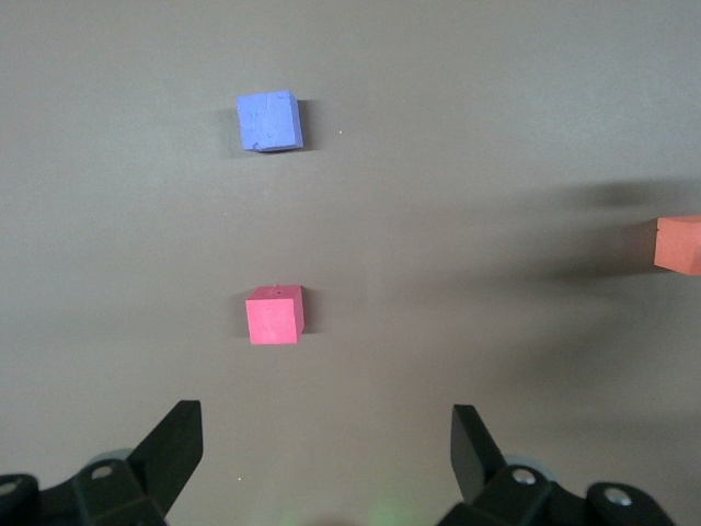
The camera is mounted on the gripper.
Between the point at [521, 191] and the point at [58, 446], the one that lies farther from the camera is the point at [58, 446].
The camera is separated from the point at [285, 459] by 64.1 cm.
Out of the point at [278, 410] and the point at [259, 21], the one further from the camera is the point at [278, 410].
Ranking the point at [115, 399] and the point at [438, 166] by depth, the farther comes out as the point at [115, 399].
